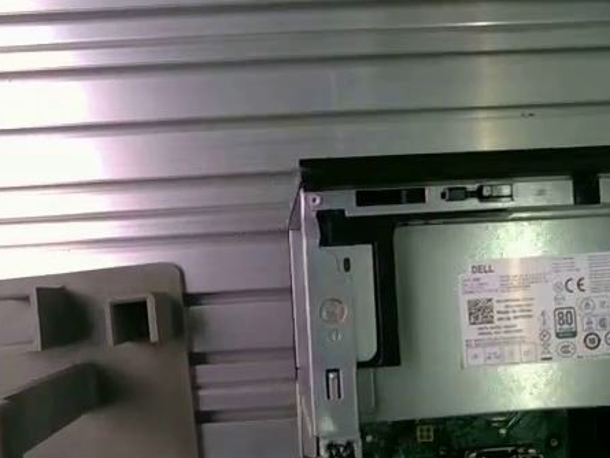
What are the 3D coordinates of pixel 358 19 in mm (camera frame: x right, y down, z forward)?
(37, -144, 389)

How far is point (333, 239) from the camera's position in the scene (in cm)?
20.2

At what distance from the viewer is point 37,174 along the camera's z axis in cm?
36.6

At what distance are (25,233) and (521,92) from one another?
355 mm

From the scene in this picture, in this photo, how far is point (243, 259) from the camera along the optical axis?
367 millimetres

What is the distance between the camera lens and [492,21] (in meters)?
0.395

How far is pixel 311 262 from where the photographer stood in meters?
0.200

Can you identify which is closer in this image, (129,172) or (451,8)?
(129,172)

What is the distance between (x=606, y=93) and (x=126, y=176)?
1.113 ft

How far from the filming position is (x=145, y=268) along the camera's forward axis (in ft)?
1.173

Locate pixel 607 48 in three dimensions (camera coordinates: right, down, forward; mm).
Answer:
(213, -126, 397)

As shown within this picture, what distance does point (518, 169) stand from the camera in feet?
0.688

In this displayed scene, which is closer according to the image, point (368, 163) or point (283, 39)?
point (368, 163)

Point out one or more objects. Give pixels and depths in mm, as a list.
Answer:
- grey fixture tray [30, 347]: 312 mm

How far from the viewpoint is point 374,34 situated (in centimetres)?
38.9

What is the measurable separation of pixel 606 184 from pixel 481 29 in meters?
0.218

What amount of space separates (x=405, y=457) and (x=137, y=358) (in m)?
0.186

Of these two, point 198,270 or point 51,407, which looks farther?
point 198,270
